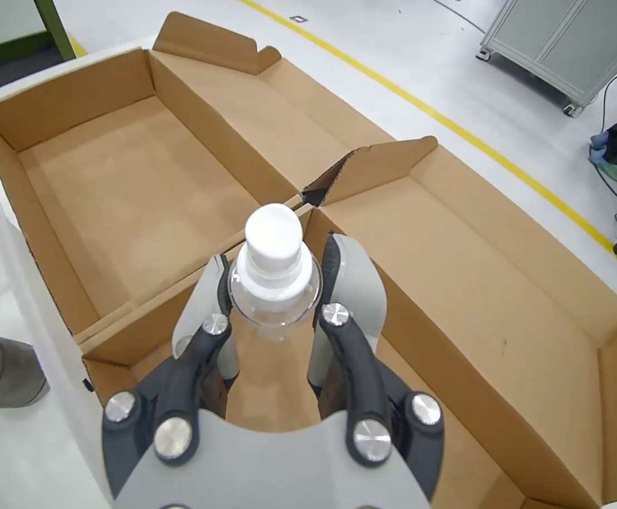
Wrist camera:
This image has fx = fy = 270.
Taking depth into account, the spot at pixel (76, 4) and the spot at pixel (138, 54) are 2.51 m apart.
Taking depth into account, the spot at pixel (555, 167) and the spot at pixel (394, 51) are 1.37 m apart.
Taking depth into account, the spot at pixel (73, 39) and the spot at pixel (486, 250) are 2.37 m apart.
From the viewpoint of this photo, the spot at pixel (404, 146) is 0.31 m away.
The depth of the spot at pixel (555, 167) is 1.66 m.
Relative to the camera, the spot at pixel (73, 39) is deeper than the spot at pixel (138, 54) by 1.07 m.
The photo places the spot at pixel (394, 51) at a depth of 2.00 m.
